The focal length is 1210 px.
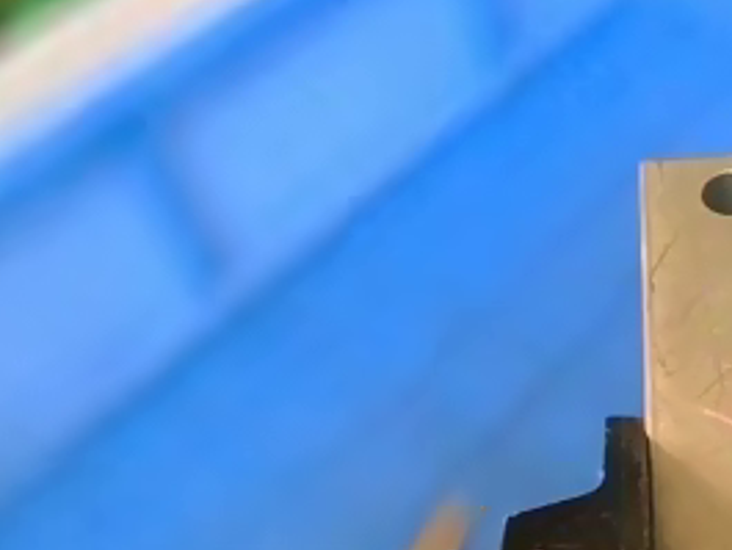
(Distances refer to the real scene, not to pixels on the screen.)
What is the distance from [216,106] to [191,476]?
110 mm

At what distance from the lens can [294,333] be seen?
1.297 feet

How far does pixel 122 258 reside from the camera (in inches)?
14.95

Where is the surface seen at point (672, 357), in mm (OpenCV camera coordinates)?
(42, 11, 162)

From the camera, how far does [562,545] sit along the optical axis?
5.21 inches

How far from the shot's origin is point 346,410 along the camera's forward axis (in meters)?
0.363

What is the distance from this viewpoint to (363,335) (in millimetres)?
385

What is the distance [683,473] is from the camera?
15.2 centimetres

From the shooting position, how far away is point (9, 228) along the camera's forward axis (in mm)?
357

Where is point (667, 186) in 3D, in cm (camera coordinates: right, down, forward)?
(4.5, -1.4, 18.0)

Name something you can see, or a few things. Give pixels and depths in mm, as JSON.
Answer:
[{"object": "blue bin", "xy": [100, 283], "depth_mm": 378}]

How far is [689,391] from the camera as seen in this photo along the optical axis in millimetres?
158
